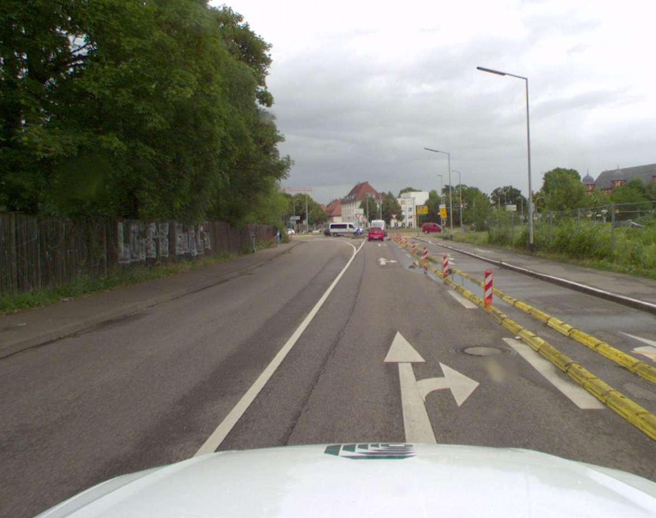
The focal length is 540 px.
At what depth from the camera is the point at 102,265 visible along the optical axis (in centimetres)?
1456

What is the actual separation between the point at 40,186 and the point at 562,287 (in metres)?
11.6

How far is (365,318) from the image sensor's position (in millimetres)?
8770

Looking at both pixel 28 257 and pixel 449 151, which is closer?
pixel 28 257

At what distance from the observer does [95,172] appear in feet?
39.1

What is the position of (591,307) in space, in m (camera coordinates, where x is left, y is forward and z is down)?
(-4.74, 9.43, 0.85)

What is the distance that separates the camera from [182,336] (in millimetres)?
7876

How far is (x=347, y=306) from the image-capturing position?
10.1 metres

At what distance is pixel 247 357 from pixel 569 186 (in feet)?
130

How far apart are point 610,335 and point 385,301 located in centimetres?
476

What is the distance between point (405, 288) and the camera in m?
12.9

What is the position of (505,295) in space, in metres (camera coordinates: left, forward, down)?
(-3.71, 11.06, 0.75)

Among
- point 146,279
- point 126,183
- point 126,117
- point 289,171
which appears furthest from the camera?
point 289,171

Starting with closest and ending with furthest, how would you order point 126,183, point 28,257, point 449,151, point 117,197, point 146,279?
1. point 28,257
2. point 146,279
3. point 126,183
4. point 117,197
5. point 449,151

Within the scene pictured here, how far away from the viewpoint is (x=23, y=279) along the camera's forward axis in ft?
41.3

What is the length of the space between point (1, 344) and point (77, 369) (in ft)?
7.20

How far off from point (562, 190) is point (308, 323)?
36.7 meters

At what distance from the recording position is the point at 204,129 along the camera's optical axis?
13961 mm

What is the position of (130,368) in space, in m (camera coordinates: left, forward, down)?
(2.16, 6.20, 1.19)

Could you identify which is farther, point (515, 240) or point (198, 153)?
point (515, 240)

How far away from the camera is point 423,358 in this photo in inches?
236

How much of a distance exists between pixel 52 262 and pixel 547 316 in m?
11.5

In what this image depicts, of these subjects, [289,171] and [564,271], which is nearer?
[564,271]
